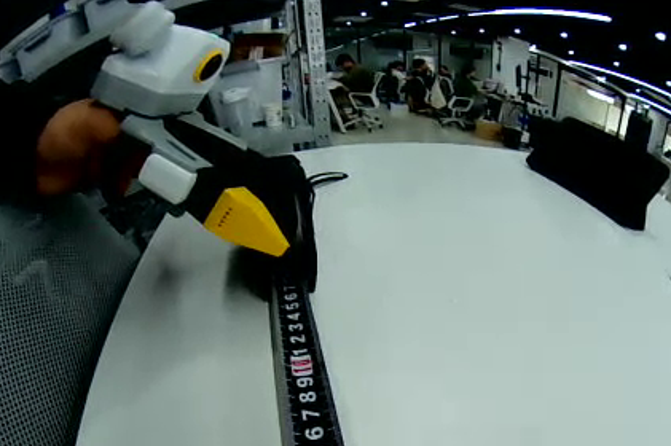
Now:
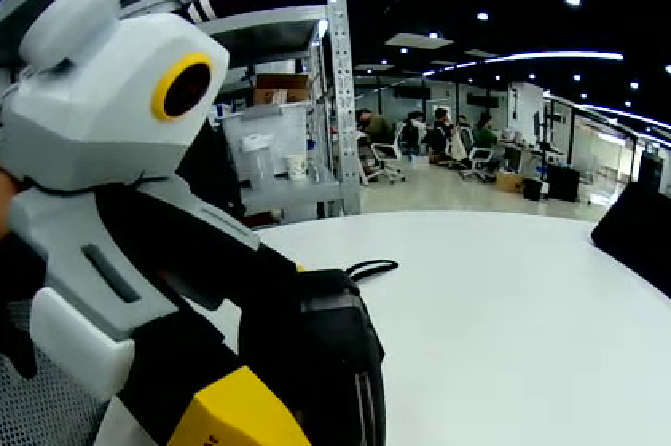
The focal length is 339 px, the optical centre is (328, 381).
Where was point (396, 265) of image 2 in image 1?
[346, 176]
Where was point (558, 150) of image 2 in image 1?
[542, 103]
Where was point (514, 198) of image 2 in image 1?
[492, 145]
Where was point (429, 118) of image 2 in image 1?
[409, 68]
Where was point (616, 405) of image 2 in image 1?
[504, 249]
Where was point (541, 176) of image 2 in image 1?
[522, 125]
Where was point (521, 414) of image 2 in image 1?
[421, 247]
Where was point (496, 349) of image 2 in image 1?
[411, 217]
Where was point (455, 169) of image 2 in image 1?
[434, 117]
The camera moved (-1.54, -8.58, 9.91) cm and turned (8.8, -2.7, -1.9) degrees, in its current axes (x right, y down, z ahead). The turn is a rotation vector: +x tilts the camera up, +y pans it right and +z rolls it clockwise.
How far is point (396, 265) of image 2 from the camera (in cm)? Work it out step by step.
In image 1: (346, 176)
Lens distortion: too large to triangulate
Estimated depth ≈ 29.9 cm
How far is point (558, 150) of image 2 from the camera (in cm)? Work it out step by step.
In image 1: (542, 103)
Lens distortion: too large to triangulate
Estimated depth ≈ 321.7 cm
